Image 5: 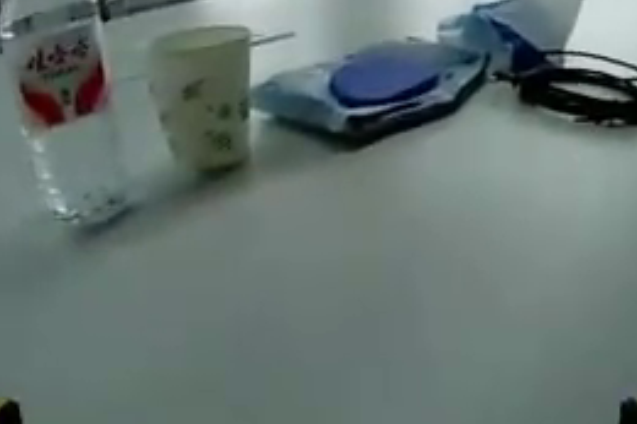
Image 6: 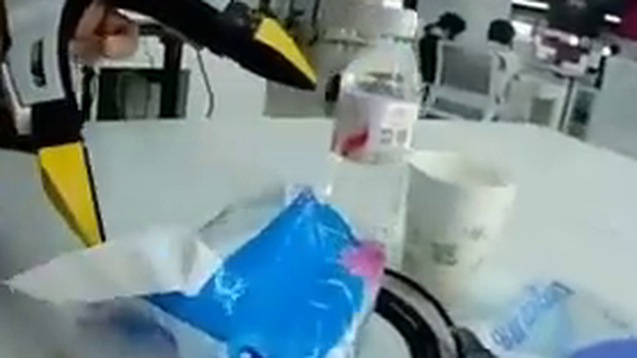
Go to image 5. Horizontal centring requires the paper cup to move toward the right.
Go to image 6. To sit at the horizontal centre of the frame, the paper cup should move left.
